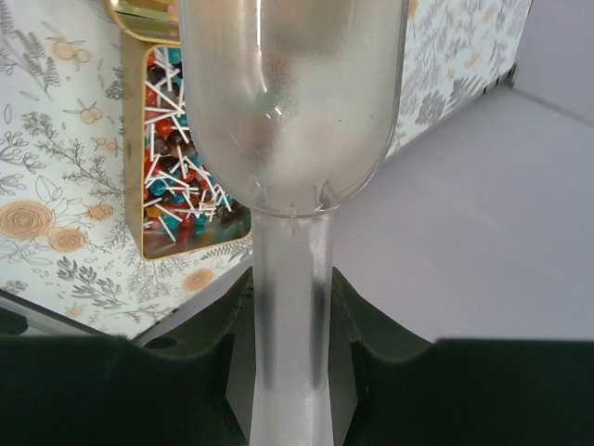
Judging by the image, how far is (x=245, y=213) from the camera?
38.2cm

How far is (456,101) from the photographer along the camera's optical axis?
54.7 cm

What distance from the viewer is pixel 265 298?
109 mm

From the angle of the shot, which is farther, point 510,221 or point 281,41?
point 510,221

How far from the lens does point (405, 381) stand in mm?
44

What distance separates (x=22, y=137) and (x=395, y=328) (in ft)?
0.941

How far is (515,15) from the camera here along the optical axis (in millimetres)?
489

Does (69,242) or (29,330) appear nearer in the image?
(69,242)

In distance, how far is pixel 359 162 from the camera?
9.9 centimetres

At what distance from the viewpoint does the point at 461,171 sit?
55.1 cm

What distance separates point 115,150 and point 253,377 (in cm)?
25.8

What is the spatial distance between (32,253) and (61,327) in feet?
0.385

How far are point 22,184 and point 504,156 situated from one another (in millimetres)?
596

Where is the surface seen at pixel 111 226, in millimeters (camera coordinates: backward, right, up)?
(-344, -176, 1)

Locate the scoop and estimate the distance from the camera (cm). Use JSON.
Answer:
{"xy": [292, 103], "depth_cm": 9.2}

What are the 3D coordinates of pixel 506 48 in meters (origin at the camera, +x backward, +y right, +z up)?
(-0.530, 0.307, 0.262)

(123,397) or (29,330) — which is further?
(29,330)

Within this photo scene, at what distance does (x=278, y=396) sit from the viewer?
11.6 cm
